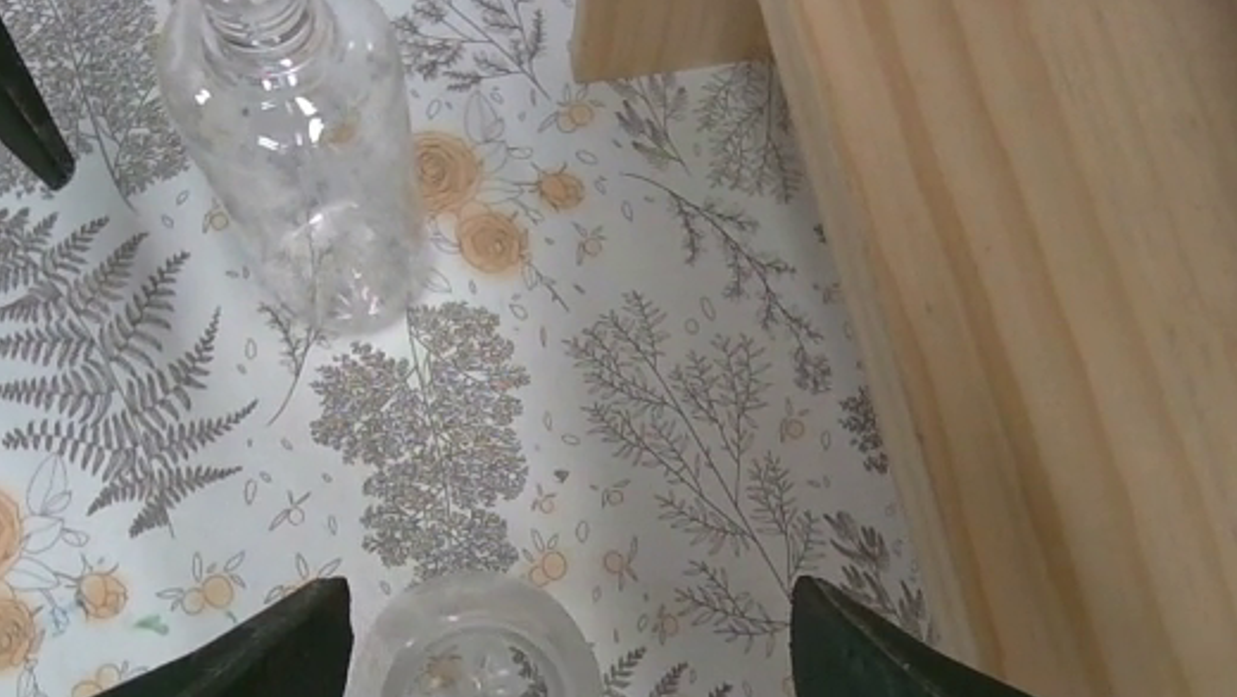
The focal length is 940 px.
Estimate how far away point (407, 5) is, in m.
0.421
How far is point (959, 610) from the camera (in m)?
0.171
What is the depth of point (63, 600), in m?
0.359
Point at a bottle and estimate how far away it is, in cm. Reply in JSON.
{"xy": [281, 84], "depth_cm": 24.9}
